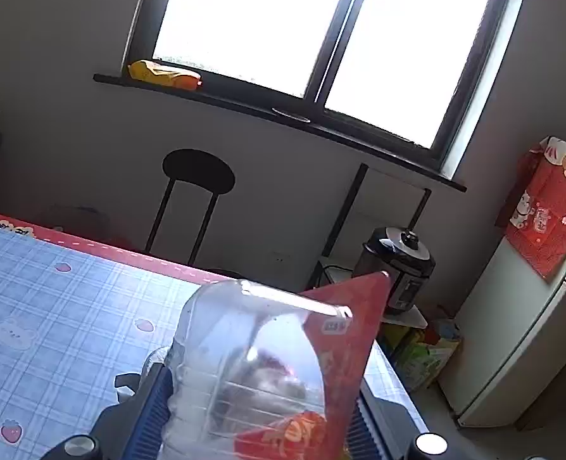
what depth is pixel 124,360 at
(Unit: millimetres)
447 mm
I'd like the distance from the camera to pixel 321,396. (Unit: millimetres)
101 mm
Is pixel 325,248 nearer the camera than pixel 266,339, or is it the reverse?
pixel 266,339
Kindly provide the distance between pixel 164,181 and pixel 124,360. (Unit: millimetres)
1028 mm
